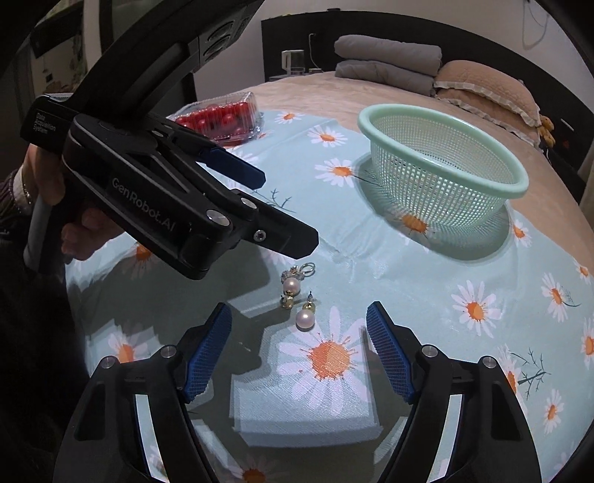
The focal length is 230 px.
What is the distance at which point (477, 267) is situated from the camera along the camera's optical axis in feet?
0.530

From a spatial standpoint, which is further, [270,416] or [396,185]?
[396,185]

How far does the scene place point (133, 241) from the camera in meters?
0.189

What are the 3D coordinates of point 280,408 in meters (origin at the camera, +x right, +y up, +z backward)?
(-0.009, -0.088, -0.103)

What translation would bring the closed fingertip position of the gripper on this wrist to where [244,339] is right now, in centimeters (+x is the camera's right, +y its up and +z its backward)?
(-3.3, -2.0, -0.3)

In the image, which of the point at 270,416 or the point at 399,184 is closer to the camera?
the point at 270,416

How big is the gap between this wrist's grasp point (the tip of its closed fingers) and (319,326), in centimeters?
2.0

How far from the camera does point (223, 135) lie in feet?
1.077

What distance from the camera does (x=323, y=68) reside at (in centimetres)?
144.9

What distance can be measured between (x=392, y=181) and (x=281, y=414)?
210mm

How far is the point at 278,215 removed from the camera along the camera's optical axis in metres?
0.099

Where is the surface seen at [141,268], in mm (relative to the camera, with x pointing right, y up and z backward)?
(-137, -19, -168)

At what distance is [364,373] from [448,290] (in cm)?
9.9

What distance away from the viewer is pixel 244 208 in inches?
3.13

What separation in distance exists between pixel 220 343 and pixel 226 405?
0.047 metres

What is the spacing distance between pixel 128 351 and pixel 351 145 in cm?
35.9

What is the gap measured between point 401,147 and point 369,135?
0.038 meters

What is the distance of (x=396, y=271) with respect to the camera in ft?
0.546

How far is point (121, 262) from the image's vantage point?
0.177 metres

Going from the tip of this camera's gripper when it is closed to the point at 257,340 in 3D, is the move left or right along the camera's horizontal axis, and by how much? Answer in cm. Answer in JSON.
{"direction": "left", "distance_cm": 2.5}

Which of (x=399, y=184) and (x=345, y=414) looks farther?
(x=399, y=184)

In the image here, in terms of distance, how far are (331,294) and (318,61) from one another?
202.2 centimetres

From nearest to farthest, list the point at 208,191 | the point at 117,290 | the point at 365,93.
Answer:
1. the point at 208,191
2. the point at 117,290
3. the point at 365,93

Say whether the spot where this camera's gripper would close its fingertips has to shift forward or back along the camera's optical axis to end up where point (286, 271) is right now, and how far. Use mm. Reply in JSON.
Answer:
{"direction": "forward", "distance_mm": 39}

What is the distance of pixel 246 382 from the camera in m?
0.113

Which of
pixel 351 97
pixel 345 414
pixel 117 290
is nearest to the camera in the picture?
pixel 345 414

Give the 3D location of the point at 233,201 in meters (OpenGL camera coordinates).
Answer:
(-0.022, 0.016, -0.077)
